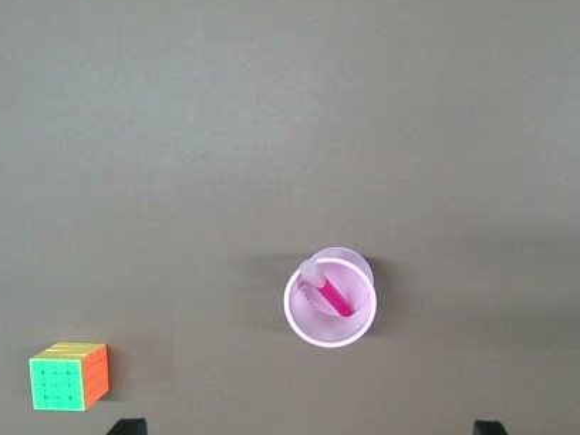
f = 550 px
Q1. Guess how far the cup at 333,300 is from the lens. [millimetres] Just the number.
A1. 580

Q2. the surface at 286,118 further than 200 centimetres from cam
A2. No.

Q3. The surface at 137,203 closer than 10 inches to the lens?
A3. No.

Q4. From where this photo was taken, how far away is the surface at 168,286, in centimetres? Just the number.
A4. 65.9

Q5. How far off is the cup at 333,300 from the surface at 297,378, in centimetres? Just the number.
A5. 12.4

